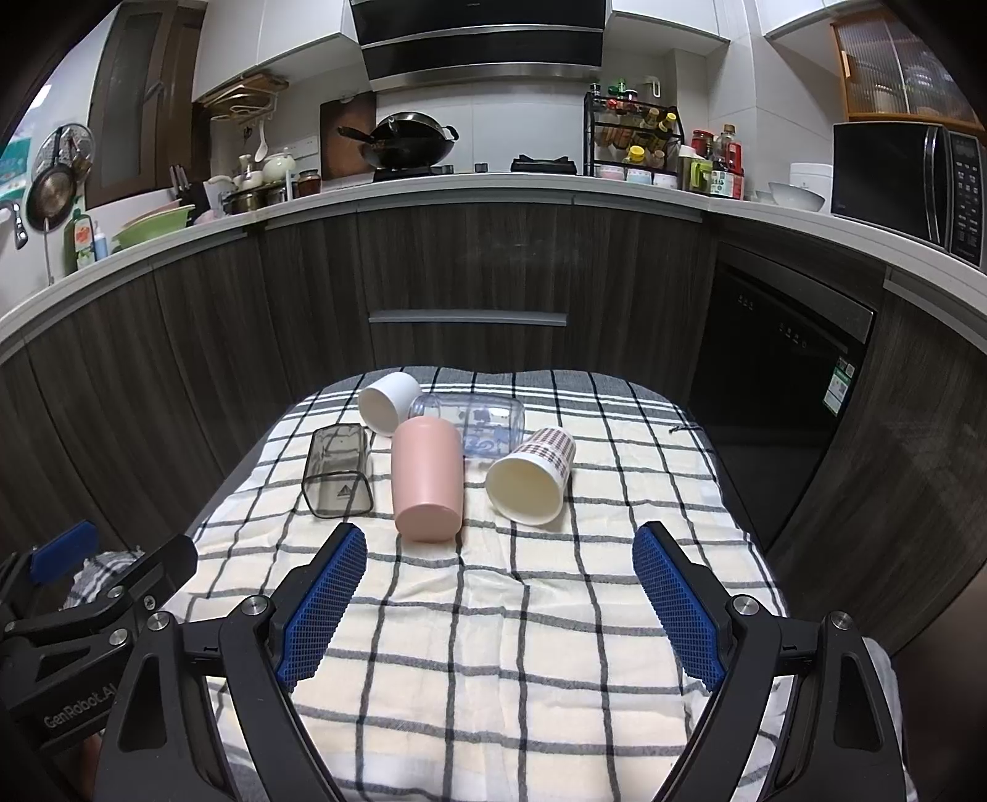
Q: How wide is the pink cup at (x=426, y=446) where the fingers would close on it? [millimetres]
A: 65
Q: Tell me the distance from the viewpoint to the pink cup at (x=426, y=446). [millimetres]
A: 346
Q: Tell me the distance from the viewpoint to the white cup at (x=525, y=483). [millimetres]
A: 333
